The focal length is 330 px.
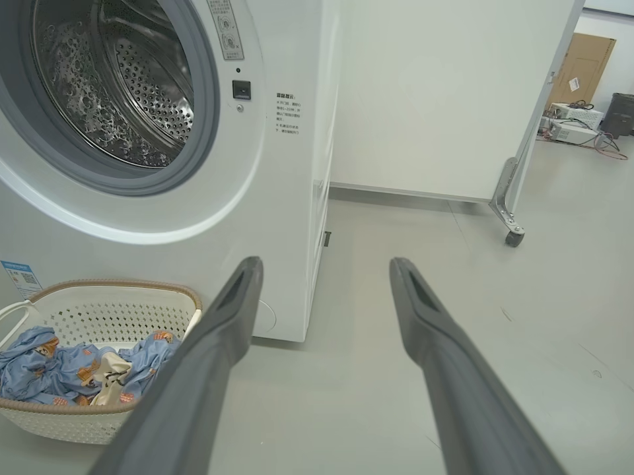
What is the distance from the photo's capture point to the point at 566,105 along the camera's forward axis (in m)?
2.360

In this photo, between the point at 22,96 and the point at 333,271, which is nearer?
the point at 22,96

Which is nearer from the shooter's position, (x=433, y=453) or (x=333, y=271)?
(x=433, y=453)

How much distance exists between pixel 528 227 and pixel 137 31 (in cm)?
121.4

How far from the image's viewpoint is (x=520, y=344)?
661 mm

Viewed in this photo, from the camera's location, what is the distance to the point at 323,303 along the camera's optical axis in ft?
2.353

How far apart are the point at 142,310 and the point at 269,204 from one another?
0.316 metres

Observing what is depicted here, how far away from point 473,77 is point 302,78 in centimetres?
71.8

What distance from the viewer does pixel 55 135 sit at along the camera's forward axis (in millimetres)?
455

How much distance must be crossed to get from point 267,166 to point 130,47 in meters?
0.508

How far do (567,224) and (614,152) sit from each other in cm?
134.7

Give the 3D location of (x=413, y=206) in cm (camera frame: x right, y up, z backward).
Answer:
(33.3, 10.6, -113.1)

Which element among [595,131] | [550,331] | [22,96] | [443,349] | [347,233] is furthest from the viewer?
[595,131]

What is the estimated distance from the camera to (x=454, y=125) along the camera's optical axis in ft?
3.077

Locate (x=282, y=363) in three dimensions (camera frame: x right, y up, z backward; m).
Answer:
(-0.062, -0.227, -0.581)

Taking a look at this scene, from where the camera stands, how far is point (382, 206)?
44.13 inches

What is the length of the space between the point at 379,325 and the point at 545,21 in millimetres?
833

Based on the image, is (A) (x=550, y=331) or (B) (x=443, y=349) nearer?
(B) (x=443, y=349)

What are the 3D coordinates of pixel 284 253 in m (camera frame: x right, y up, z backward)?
(-0.047, -0.024, -0.476)

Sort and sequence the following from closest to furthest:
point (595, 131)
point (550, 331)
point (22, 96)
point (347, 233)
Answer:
1. point (22, 96)
2. point (550, 331)
3. point (347, 233)
4. point (595, 131)

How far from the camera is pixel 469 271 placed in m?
0.850

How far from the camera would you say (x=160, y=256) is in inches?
19.84

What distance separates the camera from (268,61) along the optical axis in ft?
1.112
